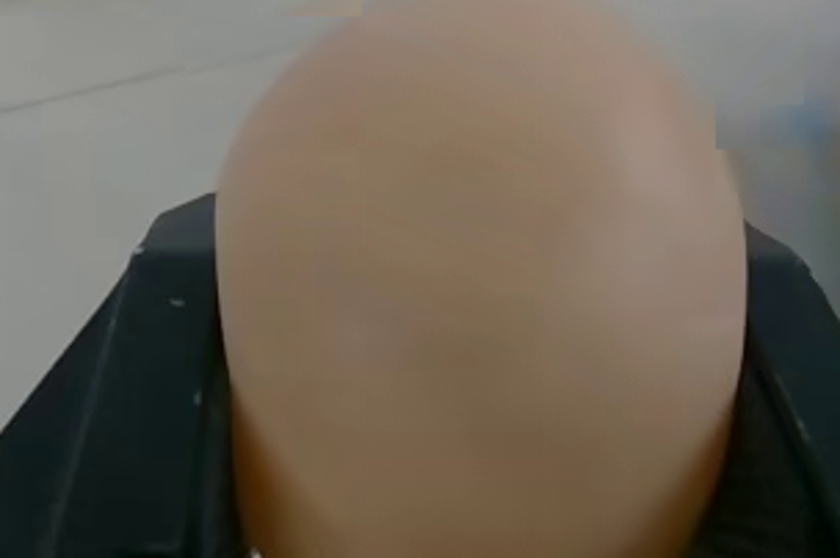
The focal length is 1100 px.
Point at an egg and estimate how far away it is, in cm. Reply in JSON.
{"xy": [476, 302], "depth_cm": 6.2}
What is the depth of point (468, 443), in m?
0.062
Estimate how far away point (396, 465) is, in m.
0.063
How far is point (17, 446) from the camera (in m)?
0.062
